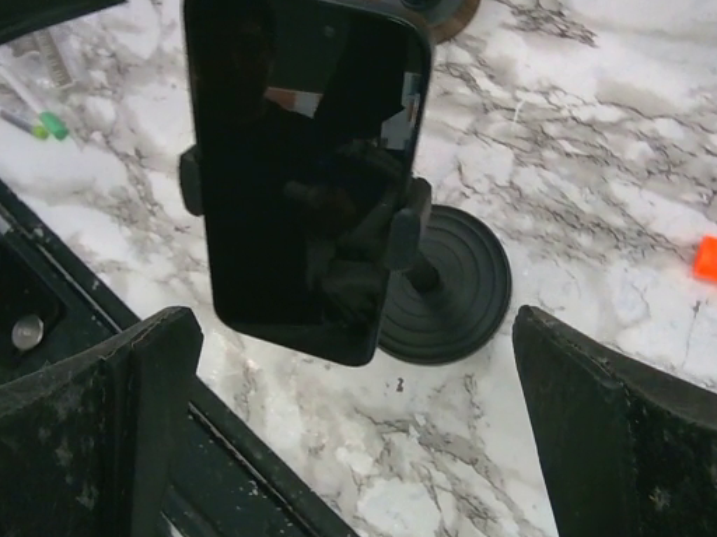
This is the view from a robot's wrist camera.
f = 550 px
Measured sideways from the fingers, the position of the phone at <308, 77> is 0.5 in left.
